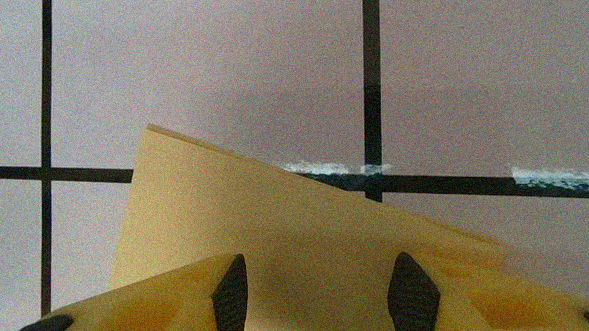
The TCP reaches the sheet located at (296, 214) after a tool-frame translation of 0.7 centimeters to the left, 0.9 centimeters up and 1.0 centimeters forward.
